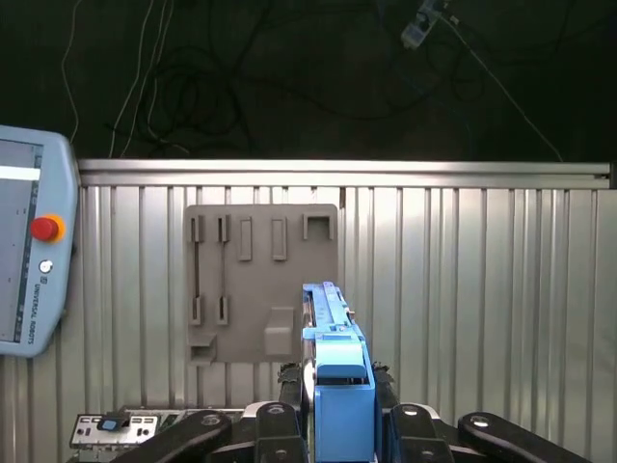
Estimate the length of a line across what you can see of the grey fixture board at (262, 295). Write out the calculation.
Physical size ≈ 21.5 cm
Edges: (260, 205), (264, 361)
Size in pixels = √((264 − 260)² + (361 − 205)²) = 156 px
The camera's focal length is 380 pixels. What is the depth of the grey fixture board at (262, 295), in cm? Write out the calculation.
Depth = focal length × physical size / size in pixels = 380 × 21.5 / 156 = 52.4 cm
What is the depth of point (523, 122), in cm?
135.6
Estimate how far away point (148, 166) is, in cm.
52.2
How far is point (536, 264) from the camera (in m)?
0.535
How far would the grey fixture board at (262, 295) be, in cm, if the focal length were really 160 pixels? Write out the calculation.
Depth = focal length × physical size / size in pixels = 160 × 21.5 / 156 = 22.1 cm
